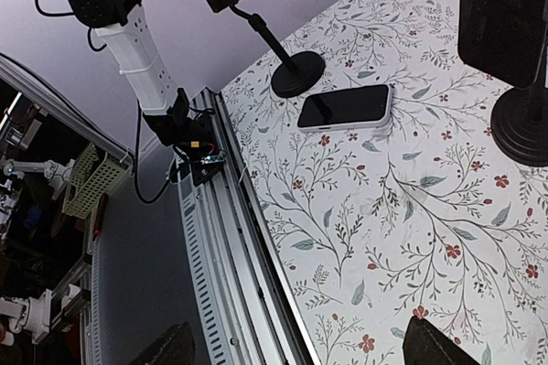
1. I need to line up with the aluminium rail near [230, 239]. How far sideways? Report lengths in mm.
98 mm left.
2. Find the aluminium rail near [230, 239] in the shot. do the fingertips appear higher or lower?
Lower.
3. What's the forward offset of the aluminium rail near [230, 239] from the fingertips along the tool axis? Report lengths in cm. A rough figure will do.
About 32 cm.
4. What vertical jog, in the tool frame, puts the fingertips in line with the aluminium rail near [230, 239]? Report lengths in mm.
191 mm down.
